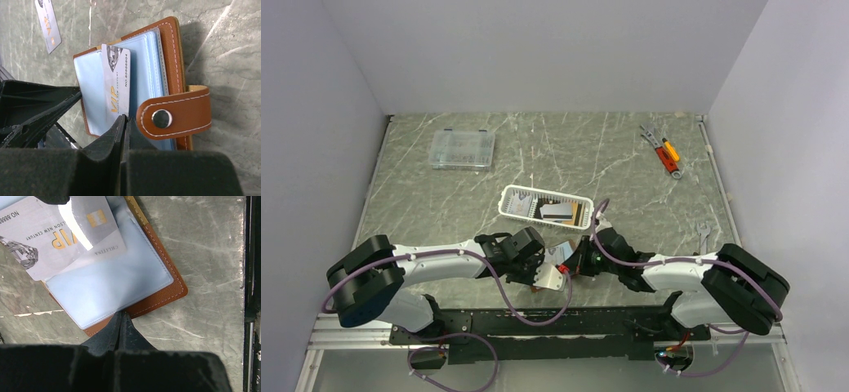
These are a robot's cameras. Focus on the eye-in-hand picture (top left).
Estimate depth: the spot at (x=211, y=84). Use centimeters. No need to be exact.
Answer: roughly 11 centimeters
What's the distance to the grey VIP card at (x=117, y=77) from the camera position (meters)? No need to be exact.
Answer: roughly 0.14 meters
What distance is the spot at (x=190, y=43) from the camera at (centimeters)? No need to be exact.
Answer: roughly 11 centimeters
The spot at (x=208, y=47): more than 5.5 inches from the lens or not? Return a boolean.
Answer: false
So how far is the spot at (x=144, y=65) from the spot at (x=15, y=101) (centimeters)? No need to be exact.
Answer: roughly 14 centimeters
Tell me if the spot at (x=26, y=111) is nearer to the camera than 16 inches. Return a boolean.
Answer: true
